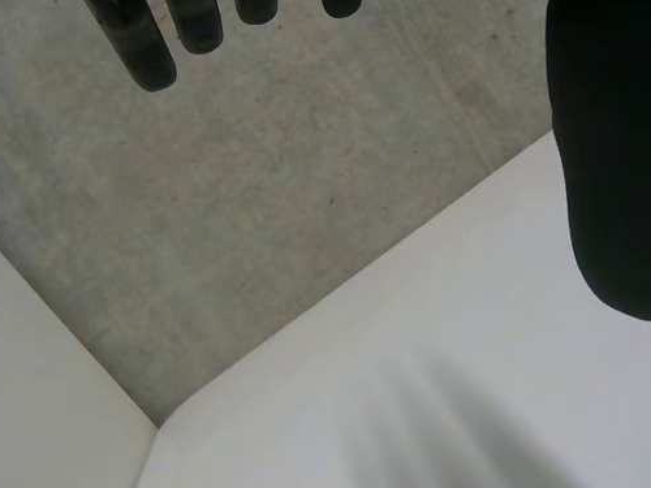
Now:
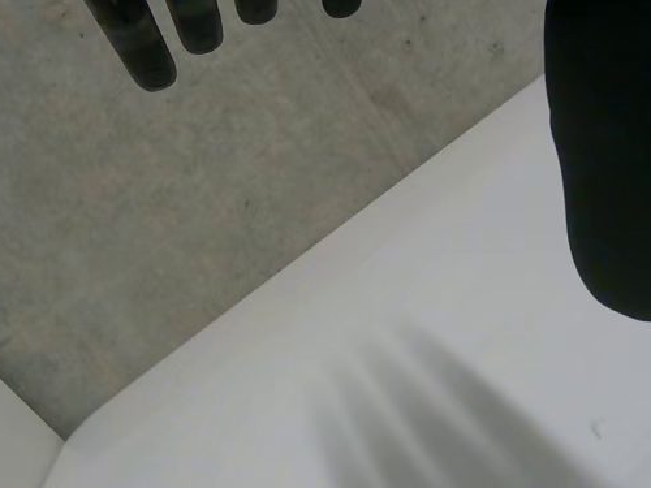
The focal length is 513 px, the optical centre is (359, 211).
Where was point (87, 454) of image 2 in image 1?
[183, 442]
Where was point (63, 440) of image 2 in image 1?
[156, 428]
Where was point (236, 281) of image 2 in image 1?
[320, 278]
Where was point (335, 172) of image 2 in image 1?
[419, 170]
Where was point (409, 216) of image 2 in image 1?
[500, 215]
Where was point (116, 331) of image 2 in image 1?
[205, 324]
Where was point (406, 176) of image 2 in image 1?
[491, 174]
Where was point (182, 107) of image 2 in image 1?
[271, 106]
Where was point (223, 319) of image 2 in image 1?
[307, 315]
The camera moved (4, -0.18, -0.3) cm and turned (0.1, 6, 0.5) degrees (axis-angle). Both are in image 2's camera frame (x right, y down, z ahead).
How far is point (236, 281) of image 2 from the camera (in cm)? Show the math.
Same point in image 1: (320, 278)
Lens distortion: small
With the camera's turn undone = (320, 278) rotated by (-0.1, -6, -0.5) degrees = (266, 280)
Disparity in x = 266 - 236 = 30 px
Pixels from centre = 266 - 359 = -93 px
Depth = (focal length * move right - pixels from centre * move ahead) / disparity = (513 * 4 - (-93) * (-0.3)) / 30 = (2052 - 27.9) / 30 = 2024.1 / 30 = 67.5 cm
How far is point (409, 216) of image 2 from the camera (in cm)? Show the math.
Same point in image 1: (500, 215)
Lens distortion: small
With the camera's turn undone = (500, 215) rotated by (-0.1, -6, -0.5) degrees = (444, 215)
Disparity in x = 444 - 409 = 35 px
Pixels from centre = 444 - 359 = 85 px
Depth = (focal length * move right - pixels from centre * move ahead) / disparity = (513 * 4 - 85 * (-0.3)) / 35 = (2052 - (-25.5)) / 35 = 2077.5 / 35 = 59.4 cm
